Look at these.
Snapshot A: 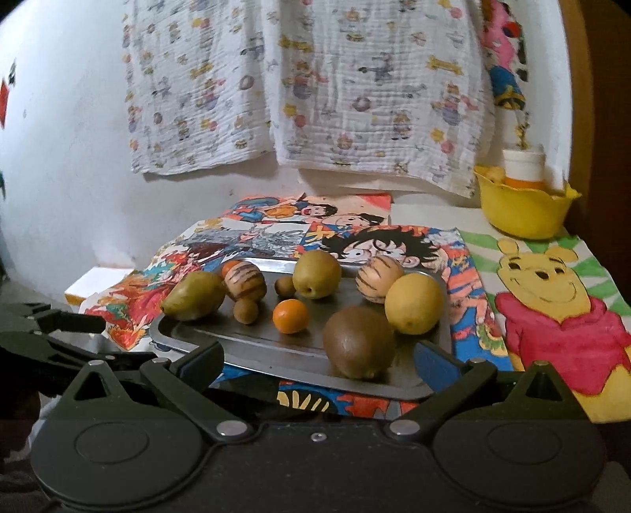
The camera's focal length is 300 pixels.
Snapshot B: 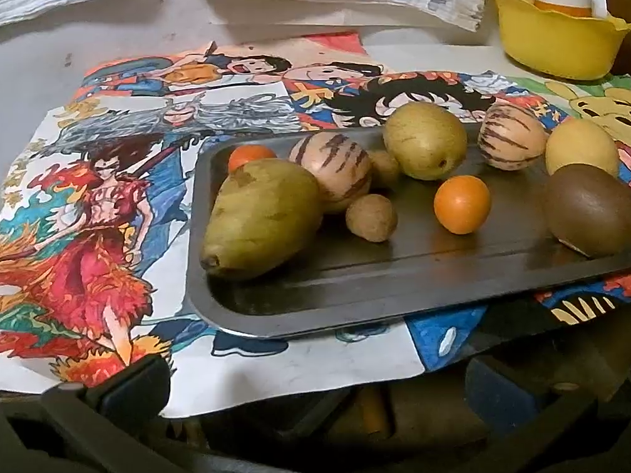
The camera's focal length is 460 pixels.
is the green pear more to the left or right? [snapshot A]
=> Left
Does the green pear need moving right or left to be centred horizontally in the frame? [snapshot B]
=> Left
